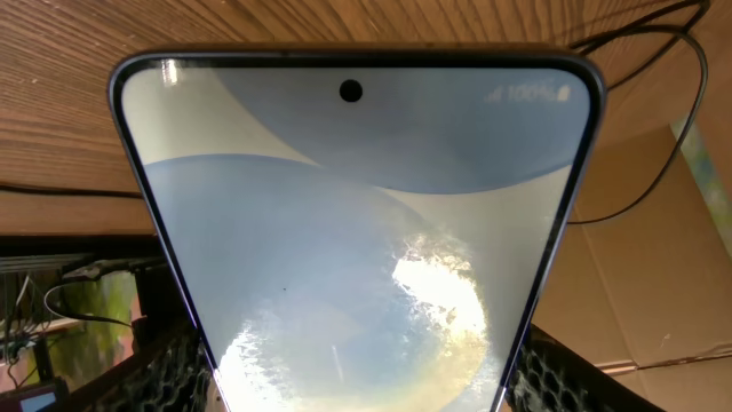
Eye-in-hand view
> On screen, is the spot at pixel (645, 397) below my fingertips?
yes
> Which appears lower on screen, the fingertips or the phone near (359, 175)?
the fingertips
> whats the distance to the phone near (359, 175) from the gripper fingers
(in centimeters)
4.8
